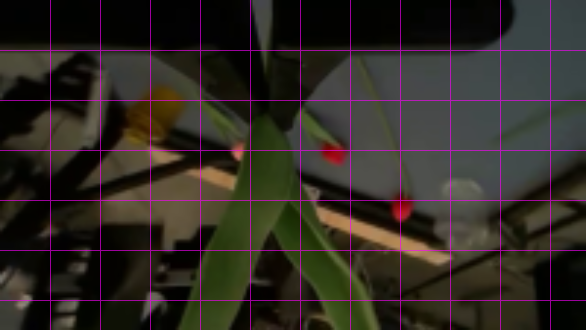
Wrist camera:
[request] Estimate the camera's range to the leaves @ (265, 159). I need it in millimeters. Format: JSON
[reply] {"value_mm": 100}
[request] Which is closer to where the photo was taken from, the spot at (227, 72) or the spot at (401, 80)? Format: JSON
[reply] {"value": "spot at (227, 72)"}
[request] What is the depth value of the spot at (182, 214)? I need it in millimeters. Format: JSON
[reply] {"value_mm": 4020}
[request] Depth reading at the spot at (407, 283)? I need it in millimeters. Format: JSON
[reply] {"value_mm": 3148}
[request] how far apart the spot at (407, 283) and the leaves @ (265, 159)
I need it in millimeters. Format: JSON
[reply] {"value_mm": 3544}
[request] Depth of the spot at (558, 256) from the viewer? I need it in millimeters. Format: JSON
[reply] {"value_mm": 1896}
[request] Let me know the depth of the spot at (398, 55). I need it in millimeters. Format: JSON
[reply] {"value_mm": 324}
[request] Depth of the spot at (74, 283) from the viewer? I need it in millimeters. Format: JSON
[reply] {"value_mm": 163}
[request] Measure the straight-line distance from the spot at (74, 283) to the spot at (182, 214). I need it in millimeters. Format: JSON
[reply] {"value_mm": 4136}
